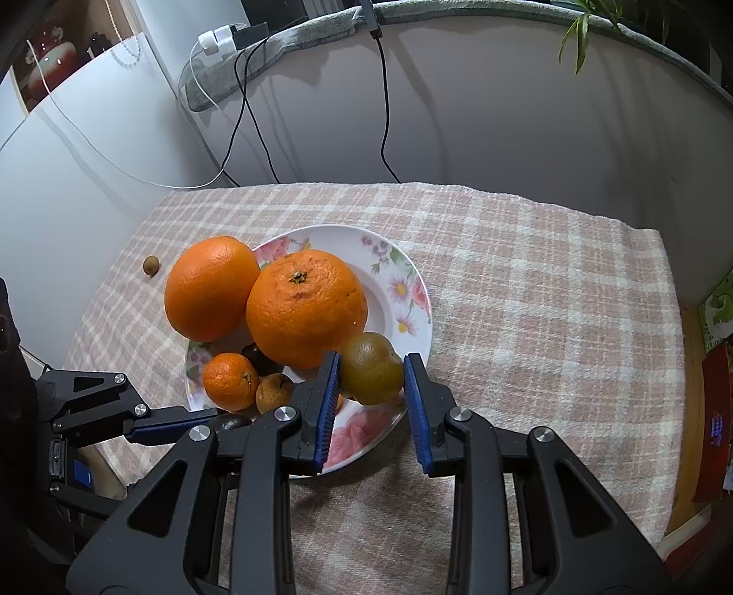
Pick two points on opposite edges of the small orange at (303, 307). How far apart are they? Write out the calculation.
Physical size ~ 6.9 cm
Endpoints: (256, 343), (352, 271)
Size in the image = sqrt((352 - 256)**2 + (343 - 271)**2) = 120 px
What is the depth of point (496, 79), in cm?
24.6
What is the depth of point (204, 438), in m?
0.060
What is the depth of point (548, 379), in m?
0.140
